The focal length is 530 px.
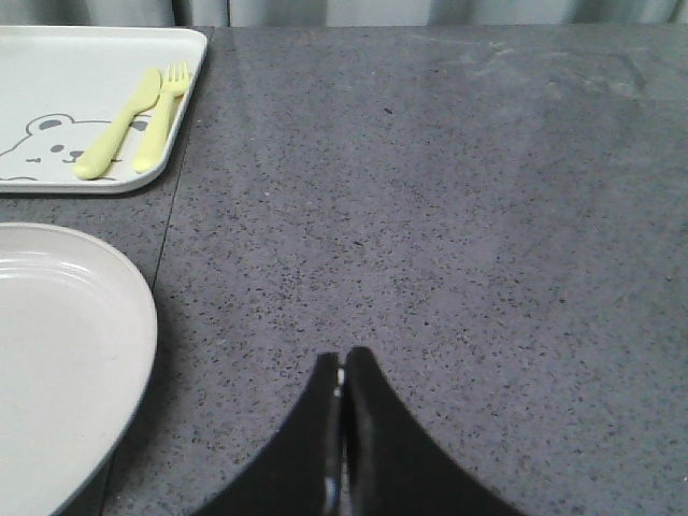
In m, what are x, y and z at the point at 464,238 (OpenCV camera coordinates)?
(0.082, -0.005, 0.350)

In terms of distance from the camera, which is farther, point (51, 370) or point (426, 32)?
point (426, 32)

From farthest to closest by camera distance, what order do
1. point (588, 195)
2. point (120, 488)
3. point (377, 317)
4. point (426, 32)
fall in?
point (426, 32) → point (588, 195) → point (377, 317) → point (120, 488)

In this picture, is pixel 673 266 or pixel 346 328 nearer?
pixel 346 328

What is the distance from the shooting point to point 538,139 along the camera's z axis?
444 millimetres

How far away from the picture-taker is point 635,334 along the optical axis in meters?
0.295

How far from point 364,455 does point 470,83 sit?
0.493 meters

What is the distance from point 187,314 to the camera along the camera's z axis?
11.71 inches

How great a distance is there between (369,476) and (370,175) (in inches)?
13.38

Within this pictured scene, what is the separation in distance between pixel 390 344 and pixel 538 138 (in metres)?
0.254

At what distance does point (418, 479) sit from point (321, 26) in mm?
611

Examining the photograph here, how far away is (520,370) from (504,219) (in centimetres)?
12.3

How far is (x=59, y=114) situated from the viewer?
0.439 m

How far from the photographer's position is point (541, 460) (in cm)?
24.1

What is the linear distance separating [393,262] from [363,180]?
0.089 meters

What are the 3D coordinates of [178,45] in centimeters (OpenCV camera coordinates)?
(-16.5, -20.4, 54.4)

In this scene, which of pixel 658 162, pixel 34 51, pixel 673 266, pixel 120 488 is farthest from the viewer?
pixel 34 51

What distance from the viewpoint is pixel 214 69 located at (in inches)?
20.39

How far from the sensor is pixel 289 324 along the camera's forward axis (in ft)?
0.961

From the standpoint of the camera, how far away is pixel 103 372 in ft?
0.871

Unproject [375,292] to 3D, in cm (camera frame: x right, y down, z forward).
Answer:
(2.1, 2.8, 31.2)

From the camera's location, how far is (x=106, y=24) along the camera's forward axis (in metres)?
0.595

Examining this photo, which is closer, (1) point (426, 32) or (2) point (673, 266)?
(2) point (673, 266)
